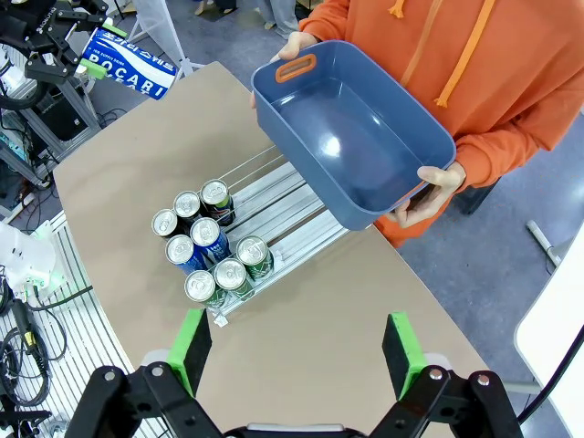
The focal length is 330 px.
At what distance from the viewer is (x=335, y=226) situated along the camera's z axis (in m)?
0.687

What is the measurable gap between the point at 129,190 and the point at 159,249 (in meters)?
0.186

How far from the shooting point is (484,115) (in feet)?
1.389

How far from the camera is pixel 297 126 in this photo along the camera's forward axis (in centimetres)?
52.4

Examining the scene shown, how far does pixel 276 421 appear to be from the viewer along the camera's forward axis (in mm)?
557

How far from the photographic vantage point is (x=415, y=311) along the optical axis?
625 millimetres

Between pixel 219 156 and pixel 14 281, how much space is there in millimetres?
719

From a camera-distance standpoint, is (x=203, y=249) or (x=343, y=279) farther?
(x=343, y=279)

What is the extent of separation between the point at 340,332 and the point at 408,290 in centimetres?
16.5

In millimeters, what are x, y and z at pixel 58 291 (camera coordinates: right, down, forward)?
(-685, 192, 782)

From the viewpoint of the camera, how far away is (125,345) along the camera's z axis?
24.03 inches

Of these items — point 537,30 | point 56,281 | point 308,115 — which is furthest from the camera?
point 56,281

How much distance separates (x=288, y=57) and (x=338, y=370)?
56.1cm

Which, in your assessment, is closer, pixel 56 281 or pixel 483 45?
pixel 483 45

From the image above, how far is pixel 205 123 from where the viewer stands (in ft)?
2.621

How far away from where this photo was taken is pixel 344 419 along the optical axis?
0.554 meters

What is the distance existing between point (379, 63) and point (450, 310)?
4.536ft

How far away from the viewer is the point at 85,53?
29.6cm

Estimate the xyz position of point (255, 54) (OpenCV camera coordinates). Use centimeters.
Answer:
(-25.0, -120.0, 206.6)

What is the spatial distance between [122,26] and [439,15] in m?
3.030

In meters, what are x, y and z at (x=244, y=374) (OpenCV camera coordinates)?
(-0.093, 0.289, 0.591)

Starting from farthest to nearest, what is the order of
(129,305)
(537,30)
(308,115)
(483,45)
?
(129,305), (308,115), (483,45), (537,30)

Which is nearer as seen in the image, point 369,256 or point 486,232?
point 369,256
